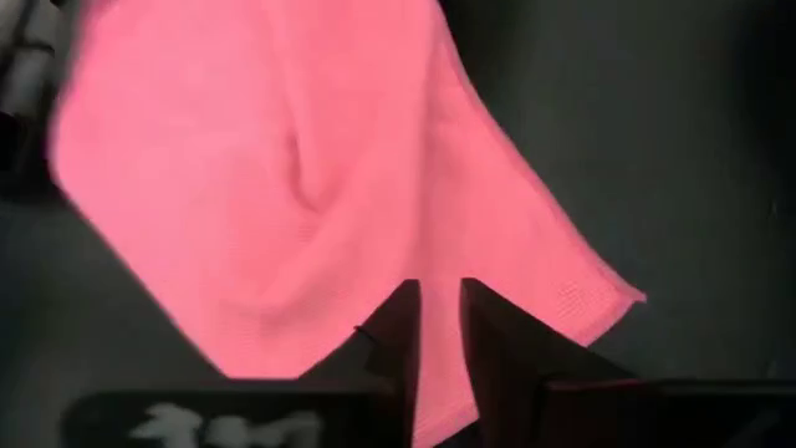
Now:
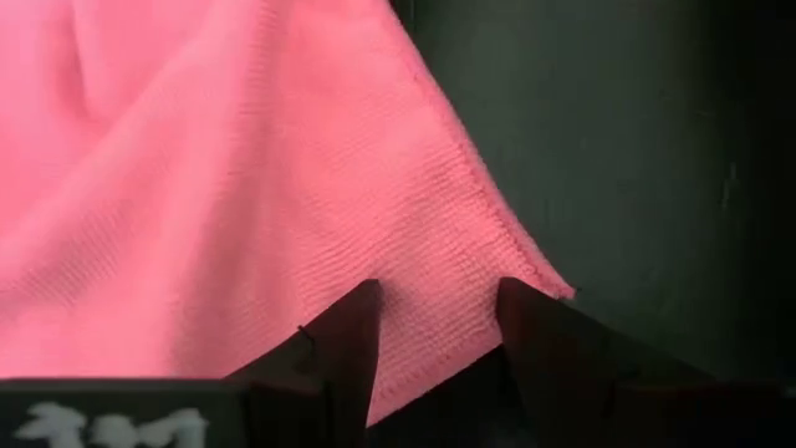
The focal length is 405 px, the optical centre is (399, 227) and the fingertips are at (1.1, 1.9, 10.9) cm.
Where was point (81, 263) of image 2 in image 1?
[322, 297]
